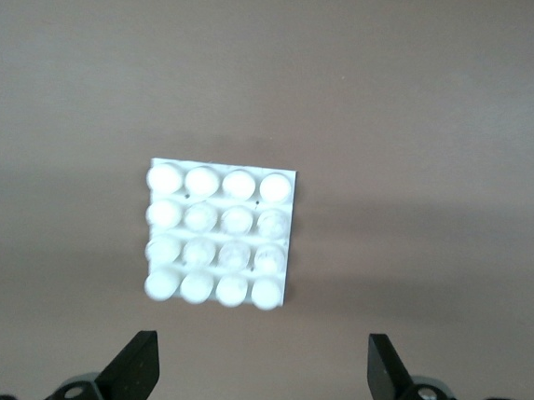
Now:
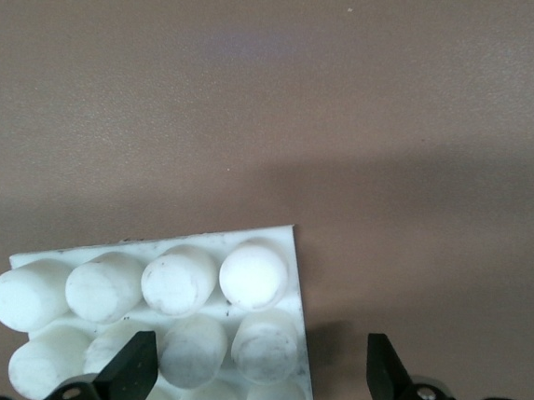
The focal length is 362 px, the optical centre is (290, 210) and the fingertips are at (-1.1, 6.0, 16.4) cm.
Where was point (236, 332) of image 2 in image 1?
[260, 215]
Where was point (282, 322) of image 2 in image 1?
[283, 213]
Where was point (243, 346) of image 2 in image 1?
[264, 219]
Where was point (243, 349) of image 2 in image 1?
[264, 220]
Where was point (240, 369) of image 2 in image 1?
[260, 231]
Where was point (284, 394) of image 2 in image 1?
[277, 248]
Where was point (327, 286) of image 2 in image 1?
[306, 204]
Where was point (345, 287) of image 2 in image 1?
[314, 206]
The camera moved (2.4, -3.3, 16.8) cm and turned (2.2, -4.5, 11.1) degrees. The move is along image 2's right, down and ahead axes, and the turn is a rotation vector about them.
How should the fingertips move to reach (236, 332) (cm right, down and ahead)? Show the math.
Match in image 1: (260, 215)
Lens distortion: small
Corrected for the turn = (260, 215) rotated by (-2.2, 4.5, -11.1) degrees = (291, 232)
Parallax in y = 232 - 332 = -100 px
Pixels from centre = 232 - 210 = 22 px
Depth = (focal length · move down - pixels from centre · move ahead) / parallax = (362 · (-3.3) - 22 · 16.8) / (-100) = (-1194.6 - 369.6) / (-100) = -1564.2 / (-100) = 15.6 cm
Right of the camera = (x - centre x) · depth / focal length = (236 - 290) · 15.6 / 362 = -2.3 cm
Down from the camera = (y - centre y) · depth / focal length = (332 - 210) · 15.6 / 362 = 5.3 cm
Offset = (right, down, depth) - fingertips = (-2.3, 5.3, 15.6) - (-1.1, 6.0, 16.4) = (-1.2, -0.7, -0.8) cm
Between the fingers? yes
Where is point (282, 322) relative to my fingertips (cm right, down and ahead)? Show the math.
Match in image 1: (283, 213)
Lens distortion: small
Corrected for the turn = (283, 213) rotated by (-2.2, 4.5, -11.1) degrees = (313, 225)
Parallax in y = 225 - 322 = -97 px
Pixels from centre = 225 - 210 = 15 px
Depth = (focal length · move down - pixels from centre · move ahead) / parallax = (362 · (-3.3) - 15 · 16.8) / (-97) = (-1194.6 - 252) / (-97) = -1446.6 / (-97) = 14.9 cm
Right of the camera = (x - centre x) · depth / focal length = (282 - 290) · 14.9 / 362 = -0.3 cm
Down from the camera = (y - centre y) · depth / focal length = (322 - 210) · 14.9 / 362 = 4.6 cm
Offset = (right, down, depth) - fingertips = (-0.3, 4.6, 14.9) - (-1.1, 6.0, 16.4) = (0.8, -1.4, -1.5) cm
Between the fingers? maybe
